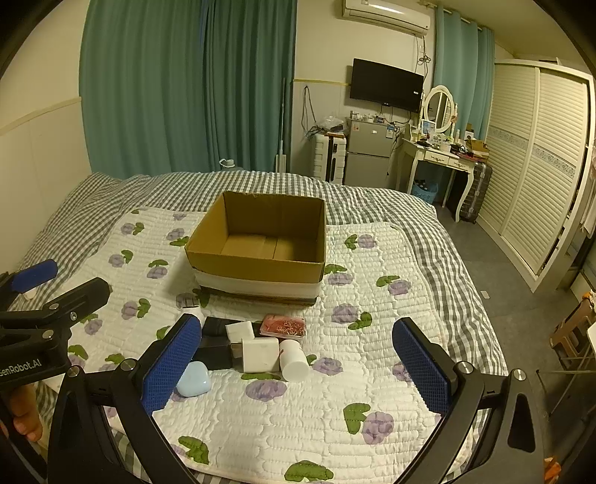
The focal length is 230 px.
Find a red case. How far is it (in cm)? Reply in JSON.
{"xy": [282, 326], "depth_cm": 34.1}
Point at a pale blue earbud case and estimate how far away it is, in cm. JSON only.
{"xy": [194, 379], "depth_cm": 22.9}
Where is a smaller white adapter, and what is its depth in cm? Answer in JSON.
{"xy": [239, 331], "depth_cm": 31.6}
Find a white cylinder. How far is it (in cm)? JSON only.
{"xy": [294, 360], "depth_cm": 26.1}
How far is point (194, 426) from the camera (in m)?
0.183
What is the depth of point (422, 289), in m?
0.375
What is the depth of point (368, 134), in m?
1.749
